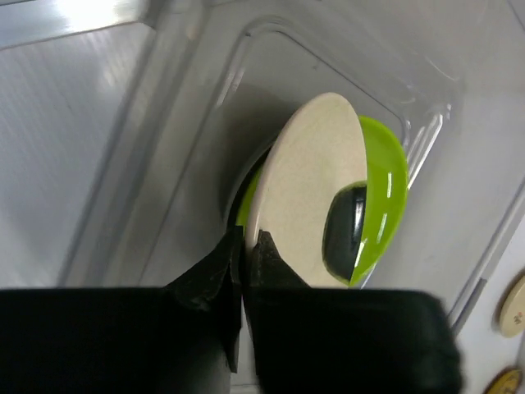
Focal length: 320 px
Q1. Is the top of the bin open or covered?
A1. Open

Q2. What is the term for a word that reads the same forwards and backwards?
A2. A palindrome

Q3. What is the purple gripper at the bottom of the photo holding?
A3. The gripper is black; it holds a cream-coloured oval item.

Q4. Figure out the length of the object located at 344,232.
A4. Approx. 6.6 centimetres.

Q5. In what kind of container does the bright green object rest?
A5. A clear plastic bin

